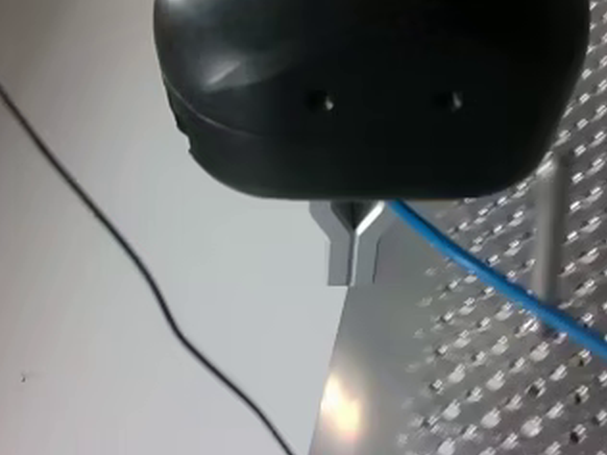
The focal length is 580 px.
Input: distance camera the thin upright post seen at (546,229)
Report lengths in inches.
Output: It's 13.4 inches away.
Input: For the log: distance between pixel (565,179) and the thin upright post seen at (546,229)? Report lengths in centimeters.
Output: Around 3.6 centimeters, point to point.
